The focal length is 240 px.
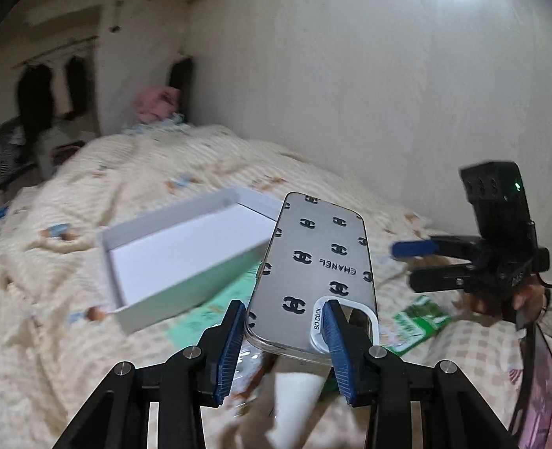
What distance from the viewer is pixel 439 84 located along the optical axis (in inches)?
15.69

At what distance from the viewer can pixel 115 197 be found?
1.342ft

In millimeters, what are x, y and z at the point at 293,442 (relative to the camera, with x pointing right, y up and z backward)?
(9, -129, -100)

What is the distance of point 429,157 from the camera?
491mm

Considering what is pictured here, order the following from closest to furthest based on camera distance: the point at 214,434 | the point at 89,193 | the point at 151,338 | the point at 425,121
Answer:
the point at 214,434 < the point at 151,338 < the point at 89,193 < the point at 425,121

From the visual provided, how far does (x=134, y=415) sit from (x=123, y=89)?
180.1 cm

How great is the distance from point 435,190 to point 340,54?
453mm

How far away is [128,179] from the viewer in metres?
0.444

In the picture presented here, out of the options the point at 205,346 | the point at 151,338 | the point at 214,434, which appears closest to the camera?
the point at 205,346

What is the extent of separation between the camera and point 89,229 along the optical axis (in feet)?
0.975

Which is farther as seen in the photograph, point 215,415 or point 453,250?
point 453,250

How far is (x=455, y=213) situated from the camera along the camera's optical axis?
1.573ft

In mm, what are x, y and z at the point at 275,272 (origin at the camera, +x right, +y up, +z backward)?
(-1, -26, -130)

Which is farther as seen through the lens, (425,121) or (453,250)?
(425,121)

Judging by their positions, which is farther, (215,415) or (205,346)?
(215,415)

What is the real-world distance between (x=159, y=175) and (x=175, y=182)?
0.124 feet

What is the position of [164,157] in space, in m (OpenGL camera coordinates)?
(-0.257, 0.156, -0.501)

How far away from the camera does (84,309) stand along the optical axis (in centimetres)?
17.6

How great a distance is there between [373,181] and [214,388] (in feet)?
2.185

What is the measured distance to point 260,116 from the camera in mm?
854

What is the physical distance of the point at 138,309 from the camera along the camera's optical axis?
171mm

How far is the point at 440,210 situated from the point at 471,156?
6.50 inches

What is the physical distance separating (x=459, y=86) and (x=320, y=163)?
1.596ft
